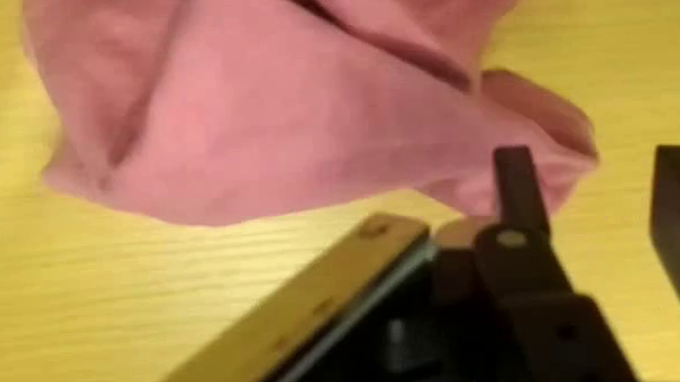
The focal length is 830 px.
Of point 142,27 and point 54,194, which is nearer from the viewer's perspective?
point 142,27

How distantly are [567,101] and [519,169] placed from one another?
0.199 metres

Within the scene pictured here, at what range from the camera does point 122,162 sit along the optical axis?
0.292 m

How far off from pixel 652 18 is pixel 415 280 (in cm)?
25.5

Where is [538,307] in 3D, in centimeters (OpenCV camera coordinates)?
(2.4, 1.4, 10.1)

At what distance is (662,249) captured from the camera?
0.165 metres

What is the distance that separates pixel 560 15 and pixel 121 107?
6.75 inches

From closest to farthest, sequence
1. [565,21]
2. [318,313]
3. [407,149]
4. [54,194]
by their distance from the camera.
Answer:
[318,313] → [407,149] → [565,21] → [54,194]

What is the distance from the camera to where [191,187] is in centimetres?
28.8

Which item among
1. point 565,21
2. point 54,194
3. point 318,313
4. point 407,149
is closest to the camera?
point 318,313

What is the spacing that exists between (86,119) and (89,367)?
13.1 centimetres

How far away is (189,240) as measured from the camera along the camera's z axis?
14.31 inches

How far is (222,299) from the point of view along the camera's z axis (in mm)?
372

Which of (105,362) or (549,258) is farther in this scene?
(105,362)

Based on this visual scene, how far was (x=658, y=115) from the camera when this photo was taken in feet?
1.120

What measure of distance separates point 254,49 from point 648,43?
0.168 meters

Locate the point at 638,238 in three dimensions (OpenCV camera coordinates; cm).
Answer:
(13.2, 2.2, 36.0)

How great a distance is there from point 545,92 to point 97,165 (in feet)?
0.560

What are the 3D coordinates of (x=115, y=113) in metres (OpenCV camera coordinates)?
(-0.076, -0.027, 0.298)

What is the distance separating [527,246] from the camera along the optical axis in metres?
0.124

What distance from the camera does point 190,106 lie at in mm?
276

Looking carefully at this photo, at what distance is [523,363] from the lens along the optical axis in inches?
3.62

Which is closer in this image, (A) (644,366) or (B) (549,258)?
(B) (549,258)
